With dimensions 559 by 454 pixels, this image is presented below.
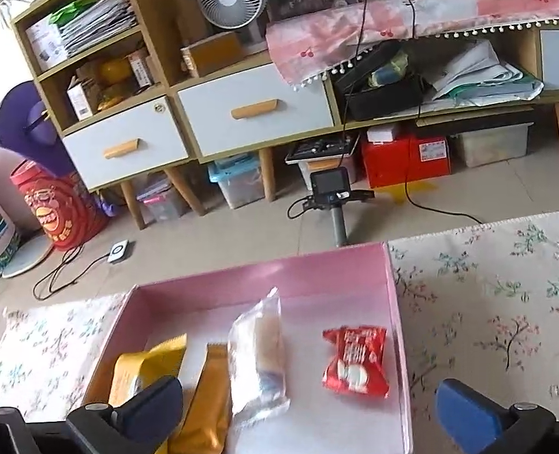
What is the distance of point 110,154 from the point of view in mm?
1146

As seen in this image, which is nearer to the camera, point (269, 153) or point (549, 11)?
point (549, 11)

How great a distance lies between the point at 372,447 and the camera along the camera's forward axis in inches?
9.87

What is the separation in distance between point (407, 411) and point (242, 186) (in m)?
1.068

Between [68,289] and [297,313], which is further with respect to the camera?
[68,289]

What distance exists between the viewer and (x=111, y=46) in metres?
1.172

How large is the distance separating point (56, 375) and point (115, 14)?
891mm

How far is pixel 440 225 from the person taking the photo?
0.948 m

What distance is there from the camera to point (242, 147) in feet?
3.713

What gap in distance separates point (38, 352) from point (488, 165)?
1129 mm

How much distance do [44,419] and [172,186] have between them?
3.190ft

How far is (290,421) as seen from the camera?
0.289 m

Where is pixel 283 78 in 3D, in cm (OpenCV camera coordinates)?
(0.6, -36.2, 100.0)

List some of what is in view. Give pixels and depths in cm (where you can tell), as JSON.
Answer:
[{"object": "brown bar", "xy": [207, 405], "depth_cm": 31.0}, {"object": "pink box", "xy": [396, 333], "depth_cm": 28.8}, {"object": "clear-wrapped white roll", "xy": [261, 357]}, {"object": "yellow pack", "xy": [138, 378]}, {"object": "red snack", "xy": [357, 360], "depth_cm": 27.9}]

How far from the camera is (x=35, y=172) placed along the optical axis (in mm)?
1291

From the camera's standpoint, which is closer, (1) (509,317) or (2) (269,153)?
(1) (509,317)

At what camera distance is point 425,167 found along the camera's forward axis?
1091 mm

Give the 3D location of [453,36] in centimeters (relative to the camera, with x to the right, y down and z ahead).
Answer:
(40.4, -47.1, 90.3)
